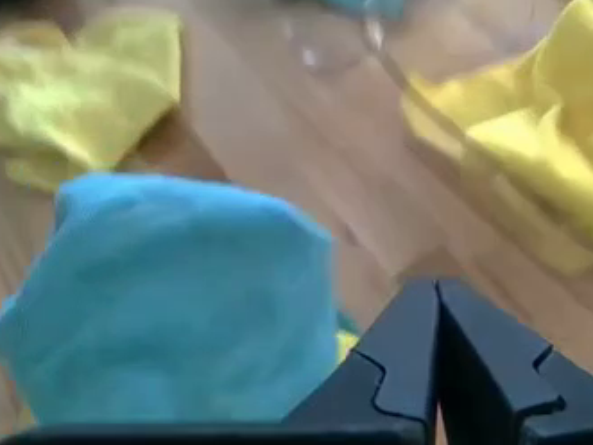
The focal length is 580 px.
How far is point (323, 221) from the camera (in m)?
0.394
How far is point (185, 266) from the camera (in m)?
0.273
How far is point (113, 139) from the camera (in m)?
0.424
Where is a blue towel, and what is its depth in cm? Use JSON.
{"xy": [165, 325], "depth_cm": 27.2}
